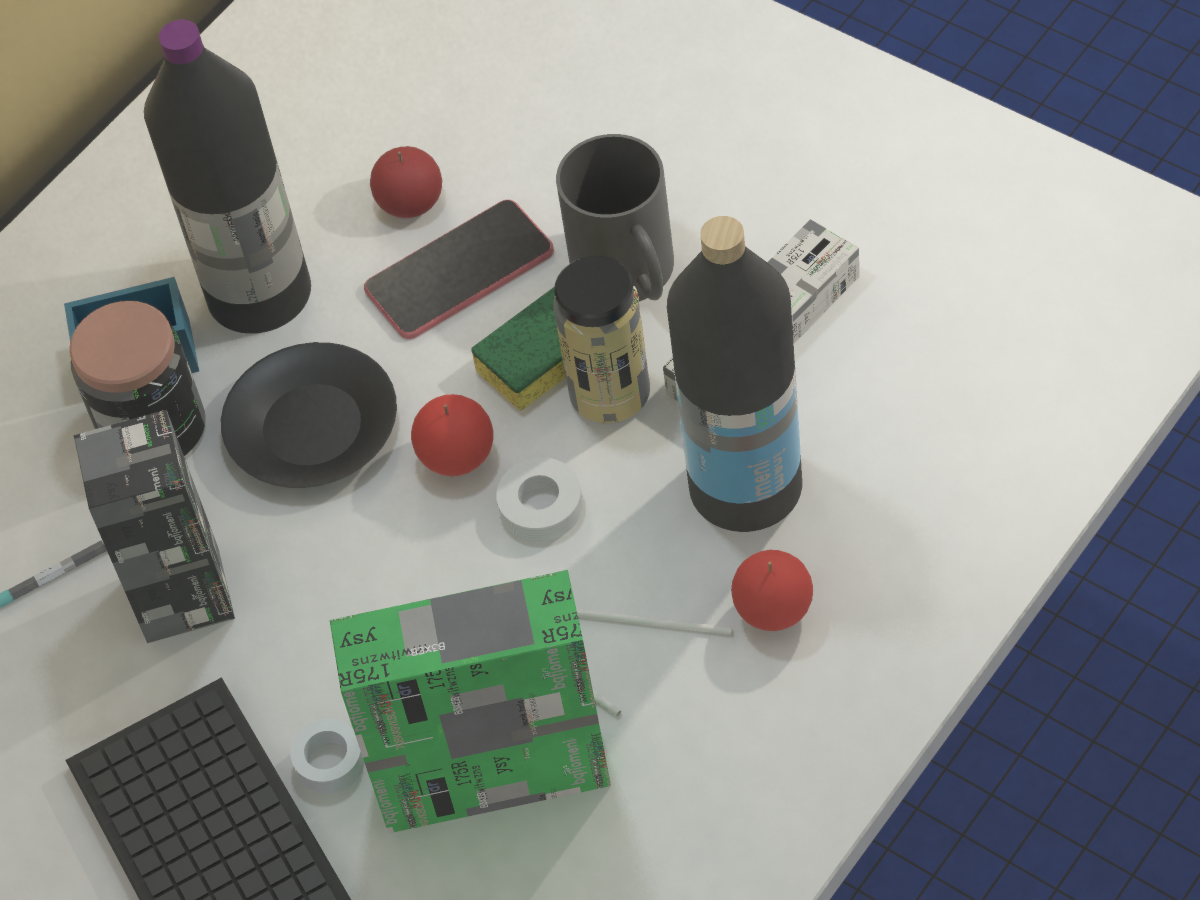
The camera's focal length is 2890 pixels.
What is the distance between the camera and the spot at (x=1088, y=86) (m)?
3.32 meters
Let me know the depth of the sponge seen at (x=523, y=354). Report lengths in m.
2.29 meters
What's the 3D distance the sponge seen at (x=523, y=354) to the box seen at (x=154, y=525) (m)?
0.36 meters
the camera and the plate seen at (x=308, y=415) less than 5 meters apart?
yes
